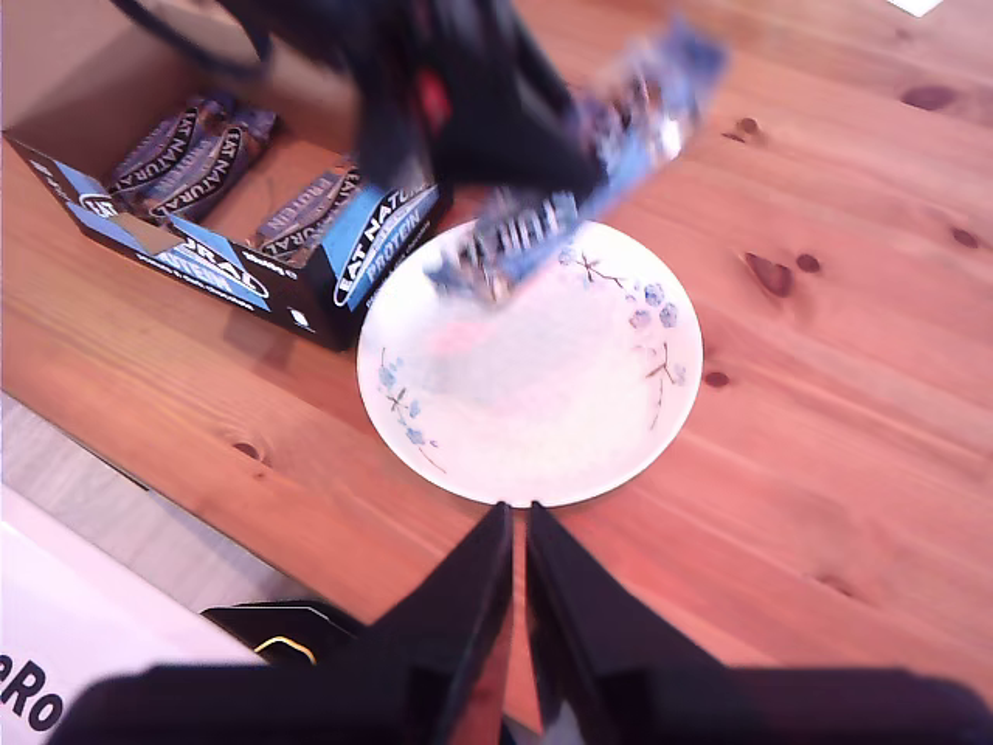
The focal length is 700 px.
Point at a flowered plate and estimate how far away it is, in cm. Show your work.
Pixel: (550, 396)
Edges: (359, 367), (700, 363)
Size in pixels = √((700 − 359)² + (367 − 363)²) = 341 px
Actual size ≈ 19.0 cm
Depth = focal length × actual size / size in pixels = 700 × 19.0 / 341 = 39.0 cm
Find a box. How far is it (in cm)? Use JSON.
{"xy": [90, 89], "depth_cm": 48.5}
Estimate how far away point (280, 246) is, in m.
0.46
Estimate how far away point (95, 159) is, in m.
0.51
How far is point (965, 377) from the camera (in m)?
0.41
